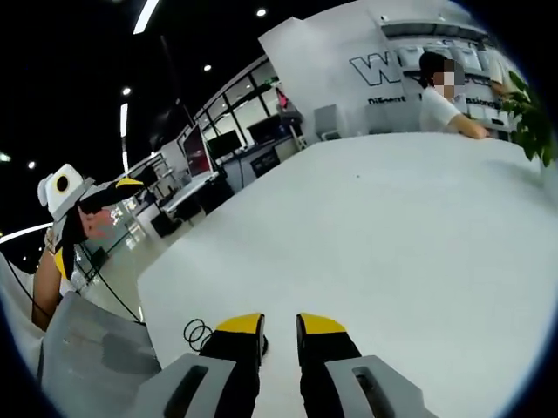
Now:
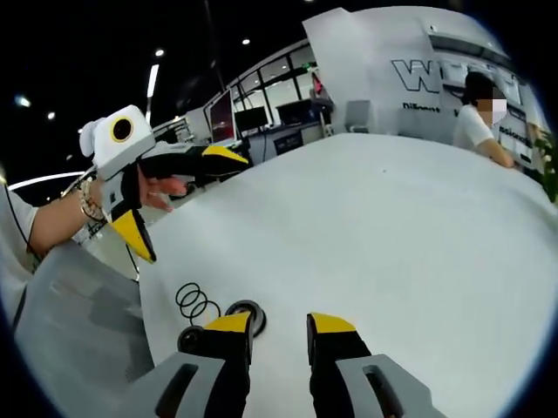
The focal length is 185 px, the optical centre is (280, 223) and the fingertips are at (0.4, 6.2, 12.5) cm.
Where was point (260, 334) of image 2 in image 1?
[263, 356]
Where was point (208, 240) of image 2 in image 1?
[204, 275]
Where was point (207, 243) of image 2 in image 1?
[204, 278]
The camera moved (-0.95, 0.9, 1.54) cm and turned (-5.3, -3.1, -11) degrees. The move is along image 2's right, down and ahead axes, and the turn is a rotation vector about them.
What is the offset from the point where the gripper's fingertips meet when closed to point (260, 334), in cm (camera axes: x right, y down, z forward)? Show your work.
Same point in image 1: (263, 356)
Lens distortion: too large to triangulate
Depth by eye ≈ 15.8 cm
Right of the camera ≈ -2.0 cm
Down from the camera ≈ 11.0 cm
From the fingertips = (right, down, depth) − fingertips = (-2.0, 11.0, 15.8) − (0.4, 6.2, 12.5) = (-2.4, 4.8, 3.3) cm
Between the fingers? no
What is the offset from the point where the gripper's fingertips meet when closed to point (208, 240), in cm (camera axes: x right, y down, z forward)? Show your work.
Same point in image 1: (204, 275)
Lens distortion: small
With the camera's turn undone = (204, 275) rotated by (5.3, 3.1, 11) degrees = (210, 242)
Shift in x = 210 − 208 = 2 px, too small to triangulate
Depth by eye ≈ 32.6 cm
Right of the camera ≈ -13.5 cm
Down from the camera ≈ 3.2 cm
From the fingertips = (right, down, depth) − fingertips = (-13.5, 3.2, 32.6) − (0.4, 6.2, 12.5) = (-13.9, -3.0, 20.1) cm
Between the fingers? no
